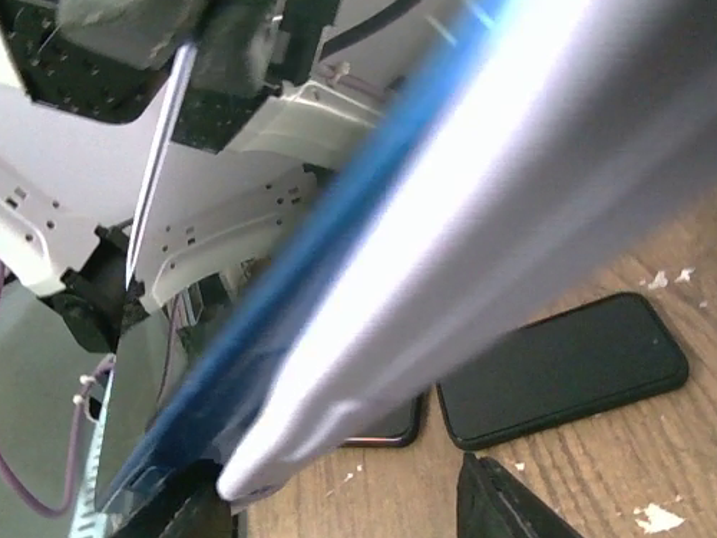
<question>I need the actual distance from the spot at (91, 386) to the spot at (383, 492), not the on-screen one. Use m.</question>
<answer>0.353 metres</answer>
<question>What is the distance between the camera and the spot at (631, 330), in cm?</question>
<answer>36.5 centimetres</answer>
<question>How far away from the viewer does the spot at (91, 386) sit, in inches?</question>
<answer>22.2 inches</answer>
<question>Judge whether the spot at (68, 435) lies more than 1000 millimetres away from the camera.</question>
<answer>No</answer>
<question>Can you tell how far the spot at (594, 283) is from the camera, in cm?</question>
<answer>41.3 centimetres</answer>
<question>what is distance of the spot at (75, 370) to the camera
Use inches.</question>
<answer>23.8 inches</answer>
